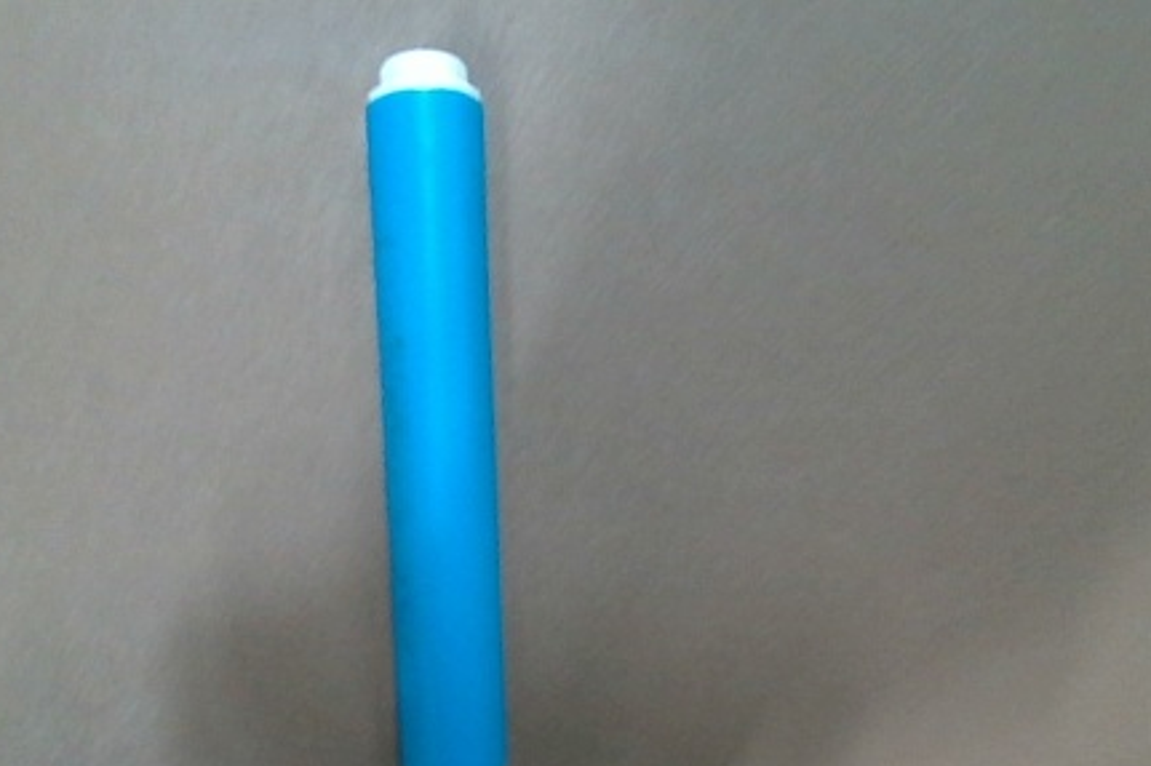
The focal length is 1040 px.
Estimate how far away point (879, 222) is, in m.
0.15
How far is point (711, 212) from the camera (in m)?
0.15
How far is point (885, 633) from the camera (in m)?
0.16
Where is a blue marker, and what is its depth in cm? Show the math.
Location: (423, 108)
Edges: (389, 537), (499, 532)
Size in pixels = √((499 - 389)² + (537 - 532)²) = 110 px
Real size ≈ 1.4 cm
Depth = focal length · real size / size in pixels = 1040 · 1.4 / 110 = 13.2 cm
